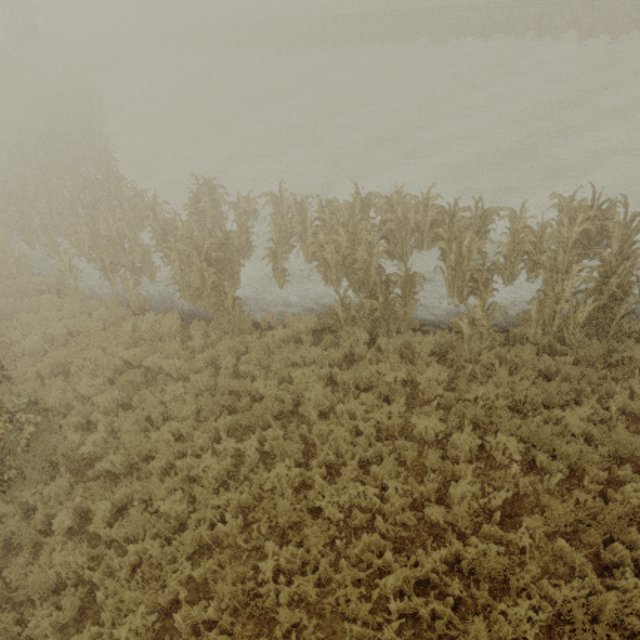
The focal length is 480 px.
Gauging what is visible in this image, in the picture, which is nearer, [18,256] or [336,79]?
[18,256]

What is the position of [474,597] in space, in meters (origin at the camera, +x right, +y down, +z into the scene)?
(2.03, 3.72, 6.52)

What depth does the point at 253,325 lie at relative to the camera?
450 inches

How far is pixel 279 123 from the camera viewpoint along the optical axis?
81.4 feet

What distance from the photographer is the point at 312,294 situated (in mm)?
12340

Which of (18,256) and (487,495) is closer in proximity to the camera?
(487,495)

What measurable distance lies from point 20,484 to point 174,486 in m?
2.96

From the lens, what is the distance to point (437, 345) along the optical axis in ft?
32.8

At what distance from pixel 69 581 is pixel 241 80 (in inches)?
1310

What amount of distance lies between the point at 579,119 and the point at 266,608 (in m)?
20.9

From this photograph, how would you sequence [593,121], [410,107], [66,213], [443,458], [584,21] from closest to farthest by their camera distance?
[443,458]
[66,213]
[593,121]
[410,107]
[584,21]

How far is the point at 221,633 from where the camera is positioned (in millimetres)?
6359

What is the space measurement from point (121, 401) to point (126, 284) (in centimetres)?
377

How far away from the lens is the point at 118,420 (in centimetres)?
919

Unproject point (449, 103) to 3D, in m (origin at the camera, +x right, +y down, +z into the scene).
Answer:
(5.99, -10.28, 23.58)

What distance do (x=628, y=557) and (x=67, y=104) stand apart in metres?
33.4

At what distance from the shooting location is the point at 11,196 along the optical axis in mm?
16751

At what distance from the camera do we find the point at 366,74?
2962cm

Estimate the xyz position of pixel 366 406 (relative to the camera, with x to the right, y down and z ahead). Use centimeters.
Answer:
(80, 158, 877)

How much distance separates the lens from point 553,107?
2130cm

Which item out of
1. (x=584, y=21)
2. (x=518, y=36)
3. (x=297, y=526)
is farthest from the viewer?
(x=518, y=36)

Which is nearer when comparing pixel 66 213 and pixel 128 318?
pixel 128 318
